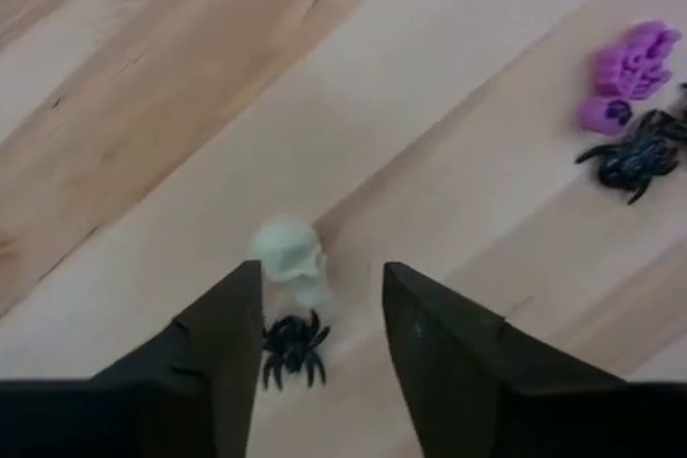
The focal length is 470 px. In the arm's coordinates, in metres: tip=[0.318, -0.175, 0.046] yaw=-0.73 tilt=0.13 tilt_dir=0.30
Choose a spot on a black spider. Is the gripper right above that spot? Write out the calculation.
Black spider: pixel (292, 349)
Spot straight below the gripper: (302, 221)
Gap right in the picture ~ -0.003 m
Gap up in the picture ~ -0.048 m
Picture right, in the arm's axes = (cos(yaw), sin(yaw)) = (cos(-0.73), sin(-0.73)) = (0.745, -0.667)
Picture up, in the arm's axes = (-sin(yaw), cos(yaw)) = (0.667, 0.745)
Move = gap right * picture right + gap up * picture up = -0.003 * (0.745, -0.667) + (-0.048) * (0.667, 0.745) = (-0.034, -0.034) m
Goal = tip + move = (0.318, -0.175) + (-0.034, -0.034) = (0.284, -0.209) m
Length of the move = sqrt((-0.034)**2 + (-0.034)**2) = 0.048 m
Lined up (within 0.02 m)? 0.048 >= 0.02, so no
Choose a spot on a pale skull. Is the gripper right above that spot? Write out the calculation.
Pale skull: pixel (292, 250)
Spot straight below the gripper: (302, 221)
Gap right in the picture ~ -0.004 m
Gap up in the picture ~ -0.008 m
Picture right, in the arm's axes = (cos(yaw), sin(yaw)) = (cos(-0.73), sin(-0.73)) = (0.745, -0.667)
Picture up, in the arm's axes = (-sin(yaw), cos(yaw)) = (0.667, 0.745)
Move = gap right * picture right + gap up * picture up = -0.004 * (0.745, -0.667) + (-0.008) * (0.667, 0.745) = (-0.008, -0.003) m
Goal = tip + move = (0.318, -0.175) + (-0.008, -0.003) = (0.310, -0.178) m
Length of the move = sqrt((-0.008)**2 + (-0.003)**2) = 0.009 m
Lined up (within 0.02 m)? 0.009 < 0.02, so yes
